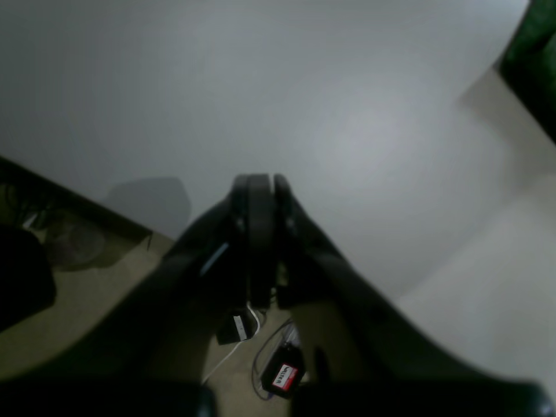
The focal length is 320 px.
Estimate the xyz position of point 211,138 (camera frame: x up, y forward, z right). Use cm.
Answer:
(3.9, 17.1, -3.7)

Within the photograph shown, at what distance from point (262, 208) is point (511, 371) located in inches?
9.02

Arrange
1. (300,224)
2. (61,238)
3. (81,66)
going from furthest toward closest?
(61,238) > (81,66) > (300,224)

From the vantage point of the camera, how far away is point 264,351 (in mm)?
1010

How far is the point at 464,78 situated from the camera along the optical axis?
0.190 metres

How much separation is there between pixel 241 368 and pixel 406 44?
1.045m

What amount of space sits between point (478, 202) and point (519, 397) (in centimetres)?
18.6

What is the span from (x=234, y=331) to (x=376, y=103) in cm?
89.9

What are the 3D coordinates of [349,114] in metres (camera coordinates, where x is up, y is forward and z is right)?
(0.053, 0.182, 0.040)

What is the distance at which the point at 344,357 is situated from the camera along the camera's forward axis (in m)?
0.064

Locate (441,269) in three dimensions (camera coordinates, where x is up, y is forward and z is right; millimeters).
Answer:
(-38, 201, 101)

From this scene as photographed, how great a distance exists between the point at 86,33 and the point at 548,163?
278 mm

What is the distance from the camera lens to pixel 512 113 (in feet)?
0.648

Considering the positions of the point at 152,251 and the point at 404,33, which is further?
the point at 152,251

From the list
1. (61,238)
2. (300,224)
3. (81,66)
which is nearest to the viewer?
(300,224)

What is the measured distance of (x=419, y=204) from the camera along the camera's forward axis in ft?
0.637

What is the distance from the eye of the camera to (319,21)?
0.174m

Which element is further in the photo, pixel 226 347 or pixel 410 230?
pixel 226 347

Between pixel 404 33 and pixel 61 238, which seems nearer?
pixel 404 33

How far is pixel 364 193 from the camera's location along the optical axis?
0.188 meters

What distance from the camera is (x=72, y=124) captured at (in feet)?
0.519

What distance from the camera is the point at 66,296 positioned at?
0.894m

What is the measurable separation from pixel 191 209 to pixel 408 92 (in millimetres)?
141
